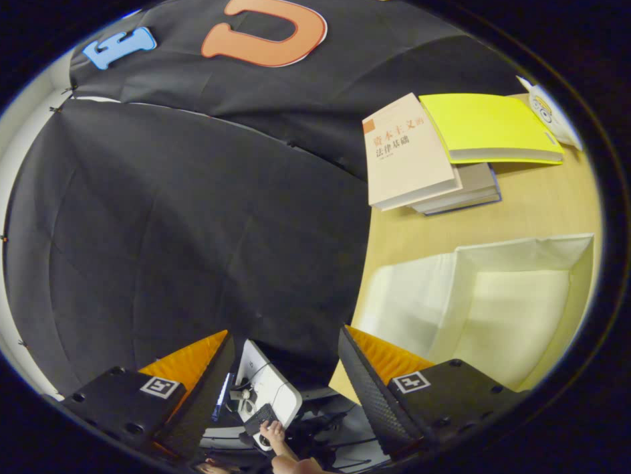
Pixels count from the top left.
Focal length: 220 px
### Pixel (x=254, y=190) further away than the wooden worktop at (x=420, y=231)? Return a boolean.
True

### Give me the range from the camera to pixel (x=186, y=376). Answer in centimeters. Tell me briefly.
Around 6.4 cm.

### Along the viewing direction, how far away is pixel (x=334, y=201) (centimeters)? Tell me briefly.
About 80.3 cm from the camera.

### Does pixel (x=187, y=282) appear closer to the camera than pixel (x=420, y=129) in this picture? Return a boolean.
False

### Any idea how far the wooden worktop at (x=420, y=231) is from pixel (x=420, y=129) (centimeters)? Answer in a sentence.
It's about 24.4 cm.

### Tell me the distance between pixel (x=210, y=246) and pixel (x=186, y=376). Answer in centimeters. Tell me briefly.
Just about 64.6 cm.

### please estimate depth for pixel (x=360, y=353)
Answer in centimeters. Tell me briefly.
Roughly 10.2 cm from the viewpoint.

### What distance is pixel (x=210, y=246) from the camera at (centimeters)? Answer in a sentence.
Its depth is about 64.4 cm.

